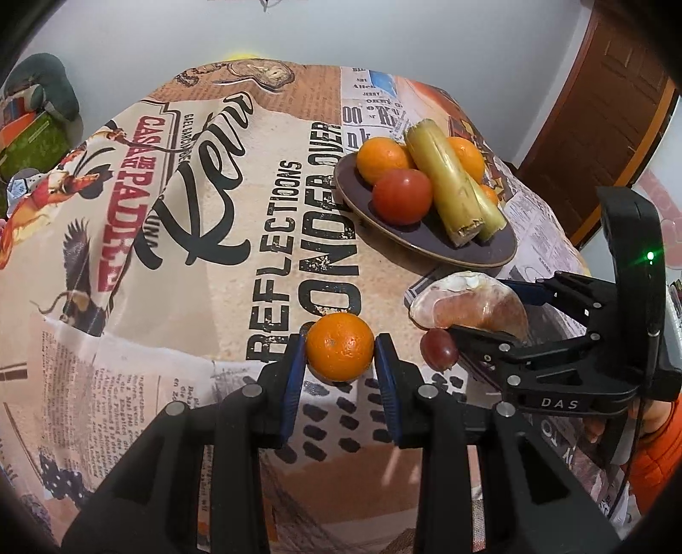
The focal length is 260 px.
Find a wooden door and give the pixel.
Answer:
[597,107]

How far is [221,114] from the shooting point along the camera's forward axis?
0.231 m

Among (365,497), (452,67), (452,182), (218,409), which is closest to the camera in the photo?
(218,409)

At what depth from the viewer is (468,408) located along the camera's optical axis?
0.070m

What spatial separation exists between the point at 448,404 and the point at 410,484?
78 millimetres

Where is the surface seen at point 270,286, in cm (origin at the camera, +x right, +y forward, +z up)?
(-4.5, 16.1, -0.8)

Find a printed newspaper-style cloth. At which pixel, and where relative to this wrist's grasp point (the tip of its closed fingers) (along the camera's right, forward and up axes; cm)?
[192, 239], offset (-10.9, 3.8, 6.1)

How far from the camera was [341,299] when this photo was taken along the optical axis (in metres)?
0.169

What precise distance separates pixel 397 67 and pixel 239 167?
129.5 cm

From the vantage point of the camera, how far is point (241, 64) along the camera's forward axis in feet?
1.085

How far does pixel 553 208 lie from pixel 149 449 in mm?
2286

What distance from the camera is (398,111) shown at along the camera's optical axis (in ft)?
1.257

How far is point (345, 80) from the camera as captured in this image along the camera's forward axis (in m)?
0.420

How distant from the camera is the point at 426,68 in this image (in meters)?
1.037

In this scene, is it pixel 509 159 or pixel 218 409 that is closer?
pixel 218 409

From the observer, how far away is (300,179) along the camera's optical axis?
0.783 feet

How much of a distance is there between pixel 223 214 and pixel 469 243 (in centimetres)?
21.5

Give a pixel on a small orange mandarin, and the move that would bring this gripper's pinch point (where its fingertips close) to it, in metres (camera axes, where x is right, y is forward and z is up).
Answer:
(340, 346), offset (0.000, -0.017, 0.003)

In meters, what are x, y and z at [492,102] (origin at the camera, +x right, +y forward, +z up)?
(1.008, 1.258, 1.158)

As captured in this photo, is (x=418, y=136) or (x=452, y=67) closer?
(x=418, y=136)
